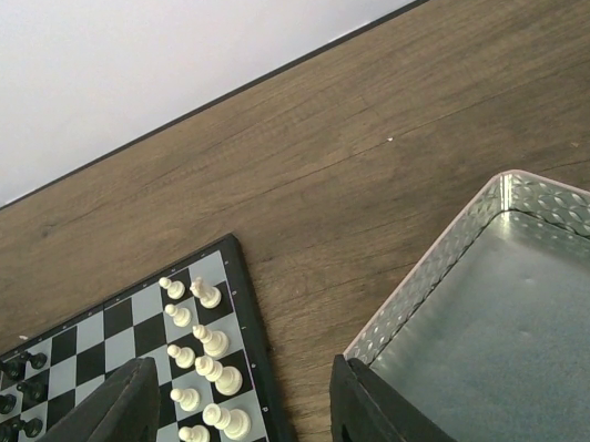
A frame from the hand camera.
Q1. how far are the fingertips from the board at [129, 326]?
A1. Approximately 309 mm.

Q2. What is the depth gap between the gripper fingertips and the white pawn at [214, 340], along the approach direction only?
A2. Approximately 181 mm.

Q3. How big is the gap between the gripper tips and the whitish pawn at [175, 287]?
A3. Approximately 283 mm.

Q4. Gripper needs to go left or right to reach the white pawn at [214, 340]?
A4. Left.

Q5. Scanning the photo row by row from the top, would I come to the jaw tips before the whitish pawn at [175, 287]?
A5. No.

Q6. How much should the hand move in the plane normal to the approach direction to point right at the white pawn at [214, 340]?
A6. Left 20 mm / down 137 mm.

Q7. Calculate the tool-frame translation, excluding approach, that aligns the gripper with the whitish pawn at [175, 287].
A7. Left 57 mm / down 132 mm.

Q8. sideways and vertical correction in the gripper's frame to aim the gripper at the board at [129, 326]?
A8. Left 100 mm / down 169 mm.

